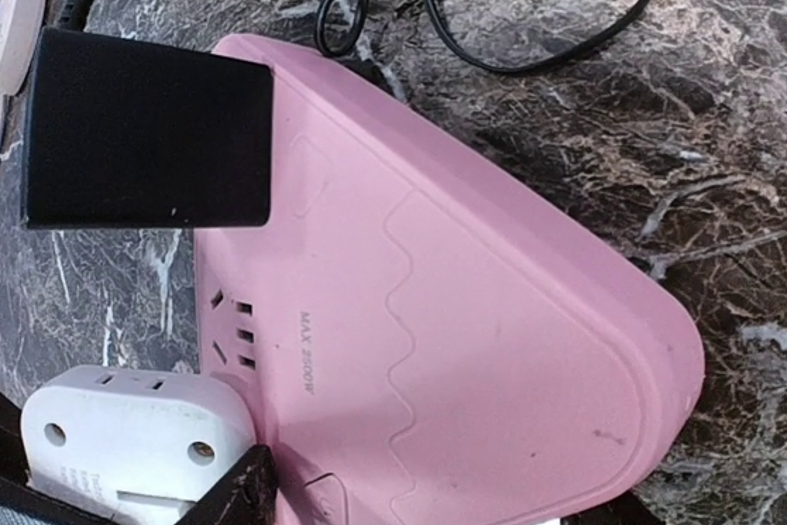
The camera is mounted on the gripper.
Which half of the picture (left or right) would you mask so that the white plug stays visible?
right

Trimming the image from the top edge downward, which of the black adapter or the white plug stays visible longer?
the white plug

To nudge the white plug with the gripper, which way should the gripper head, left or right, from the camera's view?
left

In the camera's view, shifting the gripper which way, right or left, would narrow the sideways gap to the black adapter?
left

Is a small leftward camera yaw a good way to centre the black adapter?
yes

